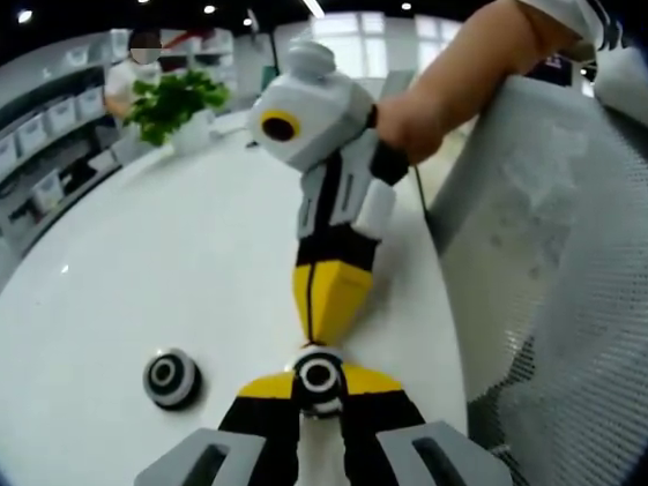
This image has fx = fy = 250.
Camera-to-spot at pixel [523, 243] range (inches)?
5.7 inches

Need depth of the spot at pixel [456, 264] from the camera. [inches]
8.4 inches

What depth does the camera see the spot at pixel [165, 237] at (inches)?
11.0 inches

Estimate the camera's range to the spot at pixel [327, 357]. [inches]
4.8 inches

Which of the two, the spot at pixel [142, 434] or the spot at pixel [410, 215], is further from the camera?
The spot at pixel [410, 215]

